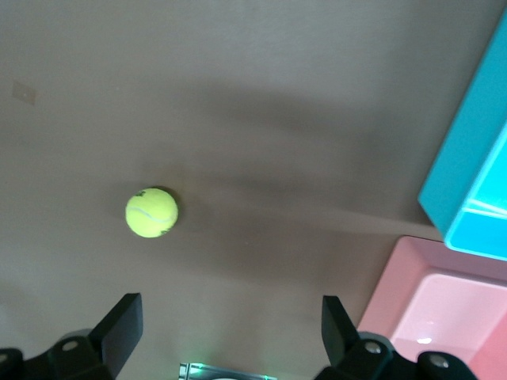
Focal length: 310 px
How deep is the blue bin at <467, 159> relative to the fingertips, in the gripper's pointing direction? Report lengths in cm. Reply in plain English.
Still 17.8 cm.
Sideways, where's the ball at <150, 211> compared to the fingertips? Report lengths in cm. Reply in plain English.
Close to 12.4 cm left.
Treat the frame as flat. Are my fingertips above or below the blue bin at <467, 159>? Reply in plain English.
In the frame, the fingertips are below the blue bin at <467, 159>.
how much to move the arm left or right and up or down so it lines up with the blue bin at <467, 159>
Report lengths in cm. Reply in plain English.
24.6 cm right and 7.4 cm up should do it.
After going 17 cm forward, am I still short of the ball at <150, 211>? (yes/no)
Yes.
